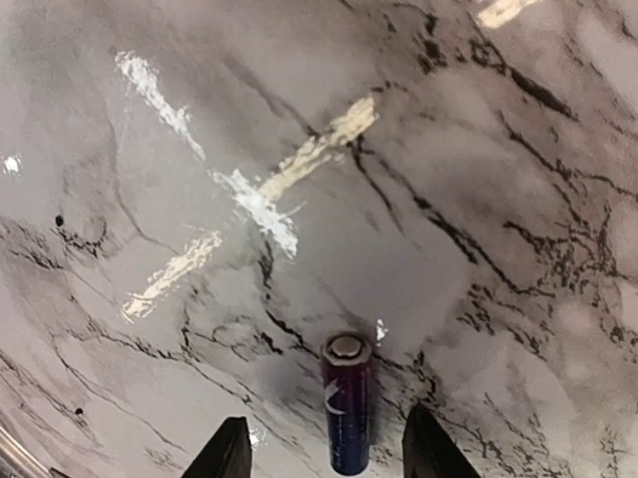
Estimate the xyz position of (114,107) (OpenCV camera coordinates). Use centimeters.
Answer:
(-4.1, -2.6, 7.5)

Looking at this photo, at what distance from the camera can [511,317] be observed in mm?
76

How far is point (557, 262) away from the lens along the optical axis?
69 millimetres

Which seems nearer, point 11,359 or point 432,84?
point 432,84

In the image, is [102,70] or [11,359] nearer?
[102,70]

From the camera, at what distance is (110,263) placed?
94 millimetres

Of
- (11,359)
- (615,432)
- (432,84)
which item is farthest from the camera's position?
(11,359)

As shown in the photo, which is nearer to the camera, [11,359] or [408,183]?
[408,183]

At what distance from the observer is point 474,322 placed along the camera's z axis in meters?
0.078

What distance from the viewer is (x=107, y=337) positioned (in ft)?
0.357

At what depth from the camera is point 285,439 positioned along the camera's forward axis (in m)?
0.110

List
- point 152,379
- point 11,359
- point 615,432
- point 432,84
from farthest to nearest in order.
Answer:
point 11,359, point 152,379, point 615,432, point 432,84

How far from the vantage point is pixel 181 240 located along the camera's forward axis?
86mm

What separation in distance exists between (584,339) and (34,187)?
13.5 cm

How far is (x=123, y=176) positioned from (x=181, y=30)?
3.4cm

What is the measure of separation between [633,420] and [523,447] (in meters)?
0.032

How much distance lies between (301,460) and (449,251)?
0.267ft

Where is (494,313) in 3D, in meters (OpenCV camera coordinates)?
(0.034, 0.015, 0.077)

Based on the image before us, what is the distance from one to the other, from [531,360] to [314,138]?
0.211ft

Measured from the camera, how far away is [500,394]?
8.6 centimetres

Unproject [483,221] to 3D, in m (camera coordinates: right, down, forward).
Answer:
(0.029, -0.003, 0.069)

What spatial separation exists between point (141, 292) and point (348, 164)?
0.200 ft

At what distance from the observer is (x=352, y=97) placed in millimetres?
64
